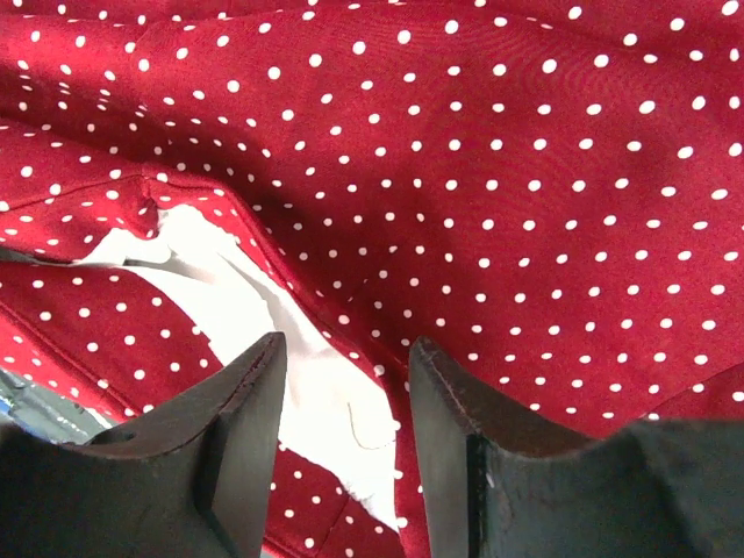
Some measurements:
- Report fingertip-to-skirt @ 565,174 range.
- 3.2 inches.
